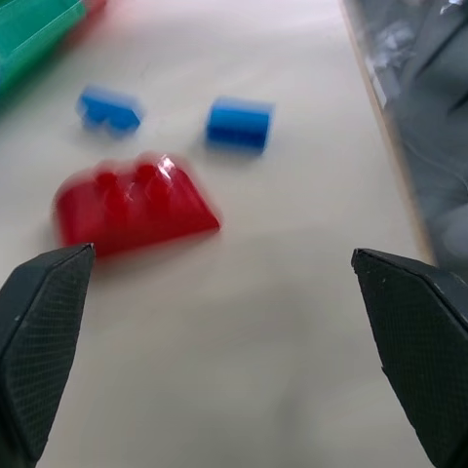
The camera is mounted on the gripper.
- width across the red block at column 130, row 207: 34 mm
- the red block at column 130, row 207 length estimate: 57 mm
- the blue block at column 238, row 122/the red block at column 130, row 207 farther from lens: The blue block
